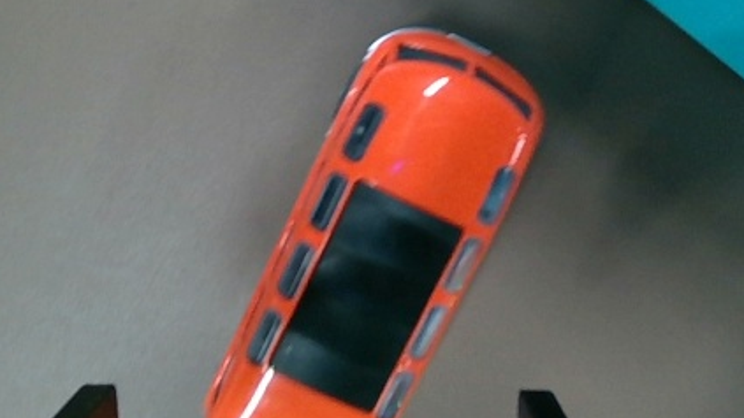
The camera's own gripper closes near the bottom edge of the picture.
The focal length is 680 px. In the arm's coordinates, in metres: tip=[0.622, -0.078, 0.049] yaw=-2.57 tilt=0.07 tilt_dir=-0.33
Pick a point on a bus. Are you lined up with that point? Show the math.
Bus: pixel (379, 309)
Going straight down, the gripper lands at: (323, 404)
Offset right in the image ~ 0.014 m
Offset up in the image ~ 0.024 m
Image right, in the arm's axes = (cos(yaw), sin(yaw)) = (cos(-2.57), sin(-2.57)) = (-0.841, -0.541)
Image up, in the arm's axes = (-sin(yaw), cos(yaw)) = (0.541, -0.841)
Move = offset right * image right + offset up * image up = 0.014 * (-0.841, -0.541) + 0.024 * (0.541, -0.841) = (0.001, -0.028) m
New position = tip + move = (0.622, -0.078) + (0.001, -0.028) = (0.623, -0.106) m
Length of the move = sqrt(0.001**2 + (-0.028)**2) = 0.028 m
Lined up (within 0.02 m)? 0.028 >= 0.02, so no
